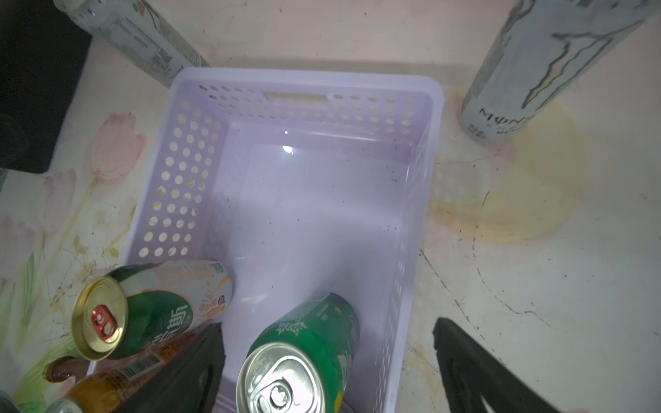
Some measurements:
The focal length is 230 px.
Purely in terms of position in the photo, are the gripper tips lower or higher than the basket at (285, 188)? Lower.
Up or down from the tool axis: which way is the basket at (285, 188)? Down.
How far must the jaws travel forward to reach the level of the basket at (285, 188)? 19.1 cm.
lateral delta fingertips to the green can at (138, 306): Left: 14.1 cm.
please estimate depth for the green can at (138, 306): 17.2 cm.
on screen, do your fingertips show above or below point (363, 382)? Above.
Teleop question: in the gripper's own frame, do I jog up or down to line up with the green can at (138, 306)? Down.
